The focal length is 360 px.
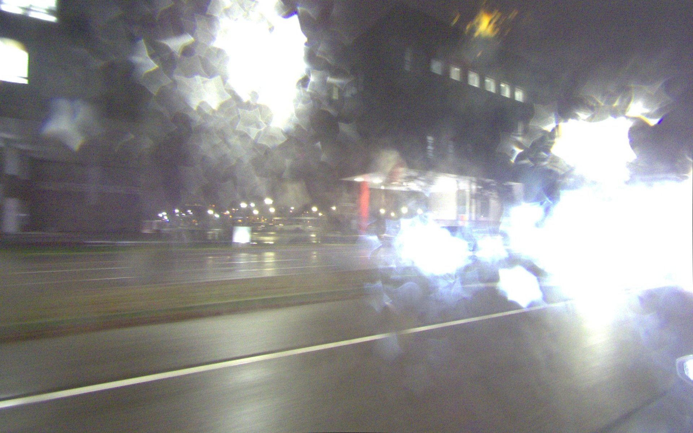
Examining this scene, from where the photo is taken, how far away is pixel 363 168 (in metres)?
41.8

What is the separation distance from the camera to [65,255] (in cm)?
1558

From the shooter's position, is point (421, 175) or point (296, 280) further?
point (421, 175)

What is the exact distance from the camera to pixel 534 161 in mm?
50716

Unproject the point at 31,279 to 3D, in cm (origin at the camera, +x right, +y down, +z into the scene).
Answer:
(-732, 133, 818)

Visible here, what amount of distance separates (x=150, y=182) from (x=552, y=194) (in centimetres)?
3948

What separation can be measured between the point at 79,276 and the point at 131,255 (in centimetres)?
915

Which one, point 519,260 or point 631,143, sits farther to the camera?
point 631,143

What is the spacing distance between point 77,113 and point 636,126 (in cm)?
3273

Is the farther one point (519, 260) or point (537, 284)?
point (519, 260)

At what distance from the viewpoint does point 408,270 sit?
8.68 m

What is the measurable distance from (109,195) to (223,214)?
1992 centimetres

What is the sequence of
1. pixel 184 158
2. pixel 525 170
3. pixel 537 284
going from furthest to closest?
pixel 525 170
pixel 184 158
pixel 537 284

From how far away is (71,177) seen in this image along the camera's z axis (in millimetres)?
36537

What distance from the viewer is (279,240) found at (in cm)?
2597

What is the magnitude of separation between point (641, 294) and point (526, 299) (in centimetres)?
1762

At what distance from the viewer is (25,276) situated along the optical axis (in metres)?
8.53

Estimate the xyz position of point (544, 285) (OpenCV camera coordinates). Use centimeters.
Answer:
(466, 152, 850)

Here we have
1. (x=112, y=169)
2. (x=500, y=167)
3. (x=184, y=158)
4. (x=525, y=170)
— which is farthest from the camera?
(x=525, y=170)

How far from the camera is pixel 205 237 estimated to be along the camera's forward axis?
26438mm

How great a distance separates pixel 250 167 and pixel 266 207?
725 centimetres

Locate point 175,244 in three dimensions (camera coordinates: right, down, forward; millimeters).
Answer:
(-10274, 1423, 21007)

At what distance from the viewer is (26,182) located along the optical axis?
114 feet
